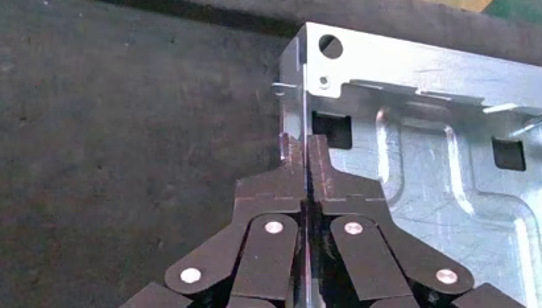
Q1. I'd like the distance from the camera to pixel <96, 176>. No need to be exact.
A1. 16 centimetres

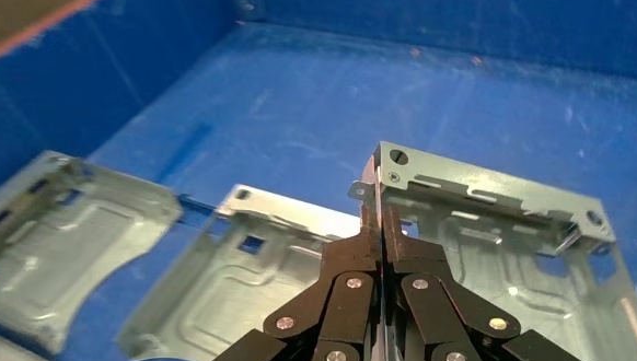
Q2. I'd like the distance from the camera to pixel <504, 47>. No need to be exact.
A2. 36 centimetres

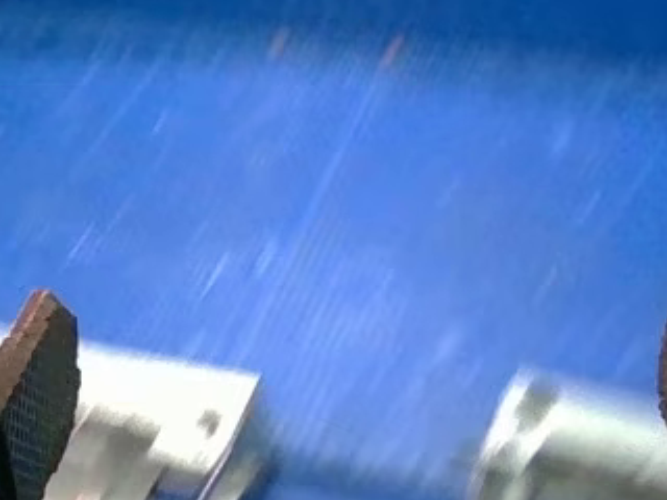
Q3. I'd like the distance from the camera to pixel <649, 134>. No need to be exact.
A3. 33 centimetres

